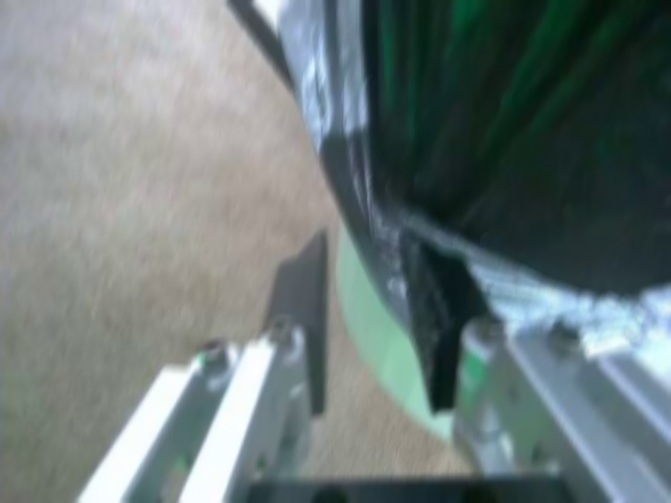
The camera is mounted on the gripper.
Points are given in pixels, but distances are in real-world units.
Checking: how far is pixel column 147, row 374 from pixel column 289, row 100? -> Roughly 52.0 centimetres.
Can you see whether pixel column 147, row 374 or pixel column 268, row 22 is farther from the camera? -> Pixel column 268, row 22.
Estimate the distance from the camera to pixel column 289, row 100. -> Roughly 72.7 centimetres.
